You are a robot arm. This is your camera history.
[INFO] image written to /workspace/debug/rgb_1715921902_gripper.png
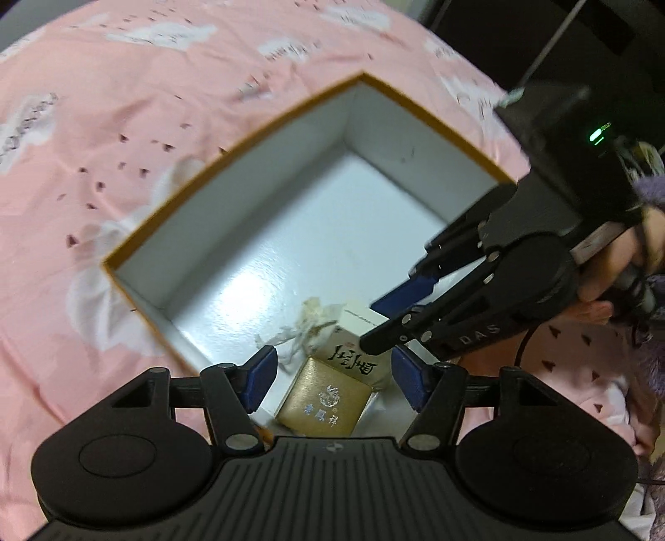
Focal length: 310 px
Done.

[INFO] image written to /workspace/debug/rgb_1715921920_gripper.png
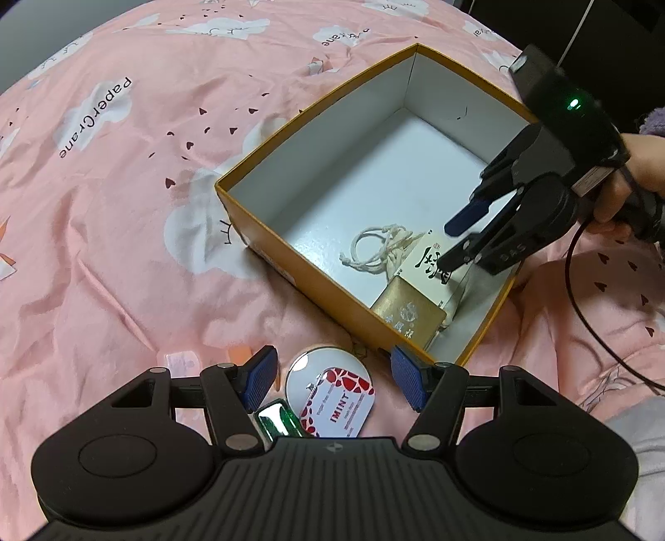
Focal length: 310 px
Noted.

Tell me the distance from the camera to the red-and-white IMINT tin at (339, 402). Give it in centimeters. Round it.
22
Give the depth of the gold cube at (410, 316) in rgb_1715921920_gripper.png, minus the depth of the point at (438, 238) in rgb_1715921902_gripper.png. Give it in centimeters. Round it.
4
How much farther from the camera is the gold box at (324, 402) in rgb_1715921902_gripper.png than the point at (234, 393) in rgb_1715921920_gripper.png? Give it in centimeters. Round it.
13
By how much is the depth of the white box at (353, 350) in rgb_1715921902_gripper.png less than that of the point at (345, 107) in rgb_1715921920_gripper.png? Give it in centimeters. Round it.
7
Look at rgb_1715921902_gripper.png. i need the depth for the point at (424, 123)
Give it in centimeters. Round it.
27
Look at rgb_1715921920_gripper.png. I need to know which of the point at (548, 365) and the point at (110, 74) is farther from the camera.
point at (110, 74)
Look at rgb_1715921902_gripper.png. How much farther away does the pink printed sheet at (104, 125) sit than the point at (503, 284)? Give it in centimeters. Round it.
16
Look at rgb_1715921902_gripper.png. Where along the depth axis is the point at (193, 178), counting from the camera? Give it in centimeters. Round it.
18
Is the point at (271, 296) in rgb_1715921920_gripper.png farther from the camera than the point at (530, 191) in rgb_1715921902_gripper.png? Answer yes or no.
yes
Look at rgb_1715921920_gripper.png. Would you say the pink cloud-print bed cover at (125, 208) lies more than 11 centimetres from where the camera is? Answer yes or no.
yes
